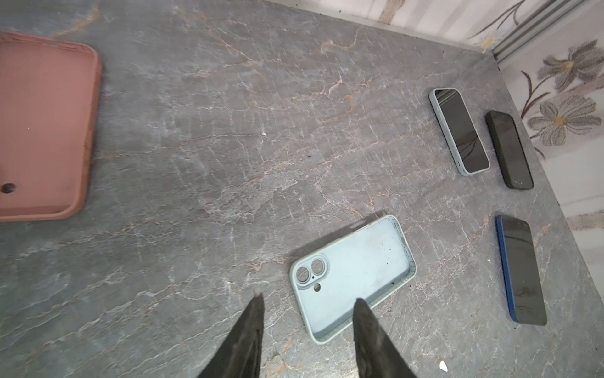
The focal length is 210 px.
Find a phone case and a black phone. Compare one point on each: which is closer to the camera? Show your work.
Phone case: at (368, 263), depth ≈ 24.4 cm
Black phone: at (500, 121), depth ≈ 41.6 cm
Comparison: 24.4 < 41.6
Closer to the camera: phone case
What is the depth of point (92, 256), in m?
0.16
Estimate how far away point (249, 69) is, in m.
0.26
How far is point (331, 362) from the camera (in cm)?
20.3
